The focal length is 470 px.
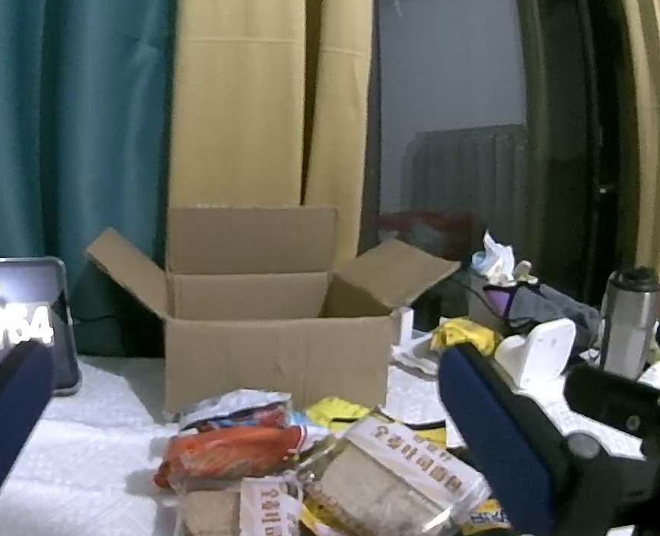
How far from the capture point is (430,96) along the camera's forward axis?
1213mm

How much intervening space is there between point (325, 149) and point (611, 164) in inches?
38.12

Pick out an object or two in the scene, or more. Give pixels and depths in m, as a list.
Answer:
- box (275,355): 0.500 m

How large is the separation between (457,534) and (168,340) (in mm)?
340

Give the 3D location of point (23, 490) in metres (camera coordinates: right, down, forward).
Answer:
(-0.261, 0.214, 0.318)

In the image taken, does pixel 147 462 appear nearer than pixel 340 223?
Yes

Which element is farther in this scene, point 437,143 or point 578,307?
point 437,143

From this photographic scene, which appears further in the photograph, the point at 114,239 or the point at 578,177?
the point at 578,177

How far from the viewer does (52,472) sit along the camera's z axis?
0.354 m

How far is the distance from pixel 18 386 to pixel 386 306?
524 millimetres

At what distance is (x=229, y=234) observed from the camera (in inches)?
27.18

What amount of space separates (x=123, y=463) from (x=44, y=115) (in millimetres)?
462

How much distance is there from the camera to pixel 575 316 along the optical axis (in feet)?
2.254

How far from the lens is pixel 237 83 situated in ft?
2.031

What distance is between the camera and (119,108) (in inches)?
23.33

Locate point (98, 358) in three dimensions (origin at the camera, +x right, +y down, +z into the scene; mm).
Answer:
(-342, 146, 629)

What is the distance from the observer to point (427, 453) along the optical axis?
0.341 meters

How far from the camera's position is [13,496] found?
0.996ft
